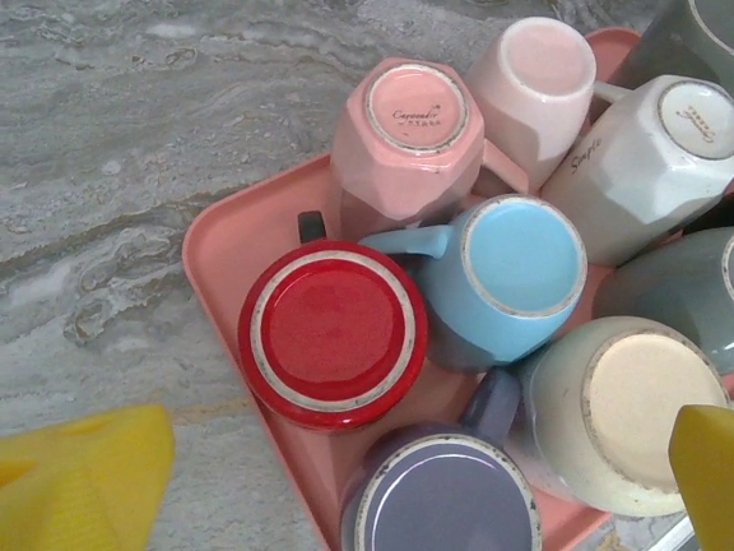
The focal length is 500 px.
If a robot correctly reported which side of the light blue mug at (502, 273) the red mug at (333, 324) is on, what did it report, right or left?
left
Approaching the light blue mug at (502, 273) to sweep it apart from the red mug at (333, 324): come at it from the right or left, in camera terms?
left
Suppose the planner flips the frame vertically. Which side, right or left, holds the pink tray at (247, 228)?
left
